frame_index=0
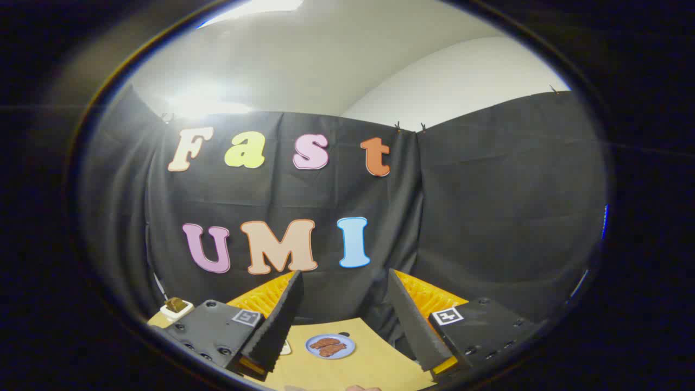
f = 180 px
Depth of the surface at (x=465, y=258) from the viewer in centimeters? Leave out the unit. 67.5
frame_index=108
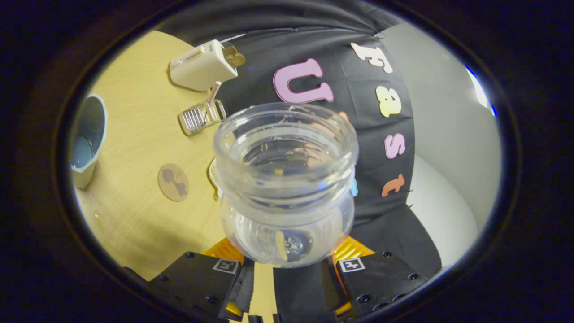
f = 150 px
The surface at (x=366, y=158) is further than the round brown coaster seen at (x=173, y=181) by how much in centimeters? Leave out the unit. 64.7
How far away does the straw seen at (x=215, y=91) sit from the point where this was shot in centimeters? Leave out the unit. 25.1
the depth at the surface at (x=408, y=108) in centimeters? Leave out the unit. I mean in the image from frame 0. 105.8
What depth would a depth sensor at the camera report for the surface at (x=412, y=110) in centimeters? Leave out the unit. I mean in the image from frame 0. 103.2
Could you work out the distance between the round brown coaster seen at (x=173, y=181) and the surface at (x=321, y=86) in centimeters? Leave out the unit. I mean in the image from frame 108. 83.9
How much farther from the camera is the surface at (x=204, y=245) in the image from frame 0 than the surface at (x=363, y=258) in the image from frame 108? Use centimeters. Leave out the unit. 61.4
